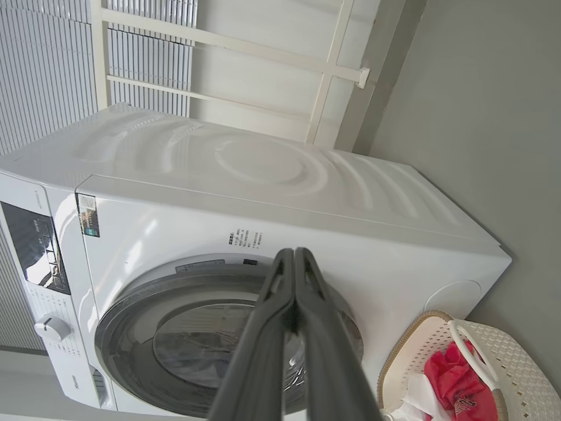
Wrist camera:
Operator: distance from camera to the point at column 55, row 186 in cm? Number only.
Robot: 45
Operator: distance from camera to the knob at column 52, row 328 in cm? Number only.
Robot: 57
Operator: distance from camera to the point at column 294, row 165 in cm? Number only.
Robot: 73
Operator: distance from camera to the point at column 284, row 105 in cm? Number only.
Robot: 145
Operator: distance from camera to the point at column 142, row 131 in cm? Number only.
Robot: 72
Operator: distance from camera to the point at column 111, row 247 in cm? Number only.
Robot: 49
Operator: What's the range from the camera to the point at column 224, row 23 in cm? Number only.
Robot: 129
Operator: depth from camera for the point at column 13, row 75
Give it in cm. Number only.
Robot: 123
